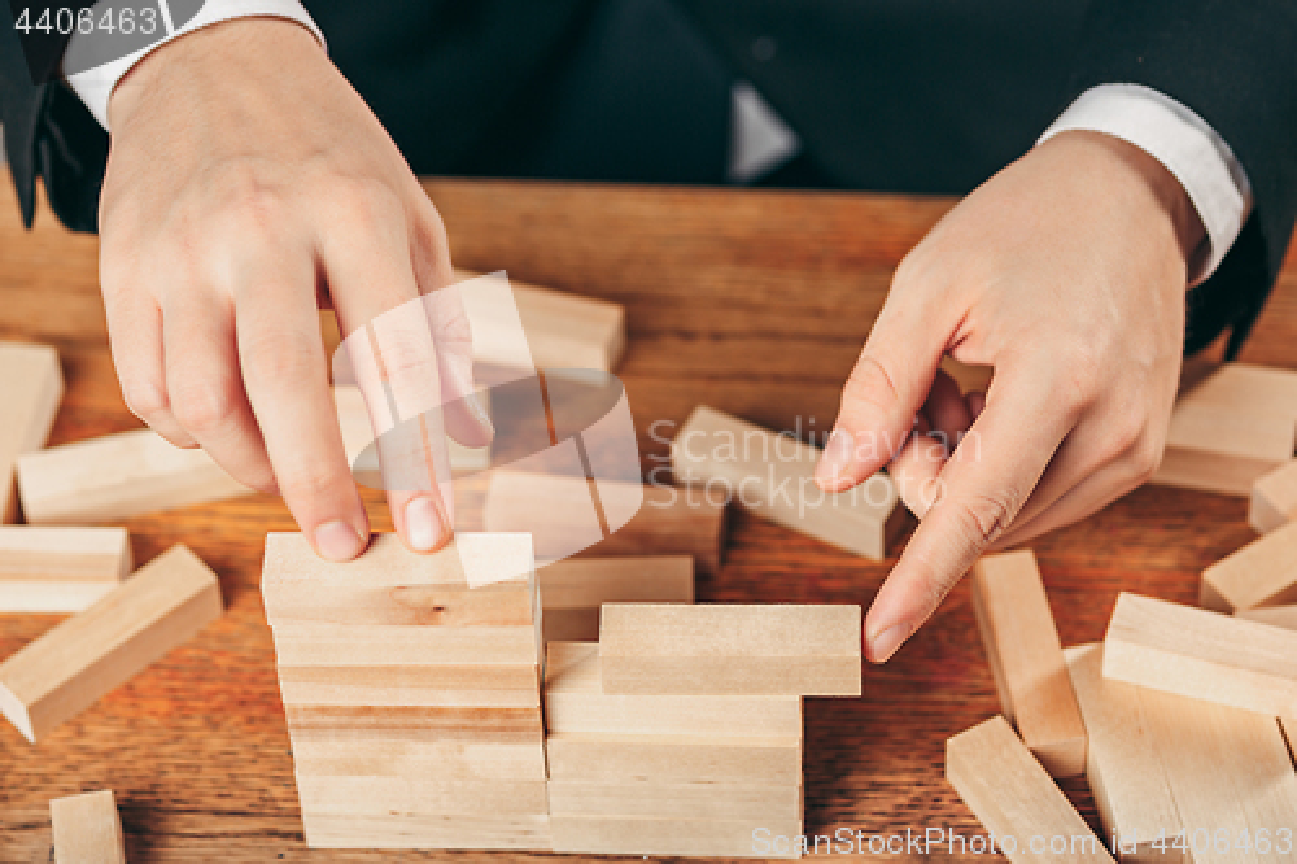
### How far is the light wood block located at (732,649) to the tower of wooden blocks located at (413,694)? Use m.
0.091 meters.

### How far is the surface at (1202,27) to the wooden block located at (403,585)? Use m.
0.343 meters.

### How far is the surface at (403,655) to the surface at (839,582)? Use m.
0.181 meters.

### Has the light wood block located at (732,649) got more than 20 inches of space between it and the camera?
No.

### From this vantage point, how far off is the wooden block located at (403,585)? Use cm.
42.5 centimeters.

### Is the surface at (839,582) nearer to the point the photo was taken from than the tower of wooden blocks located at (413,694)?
No.

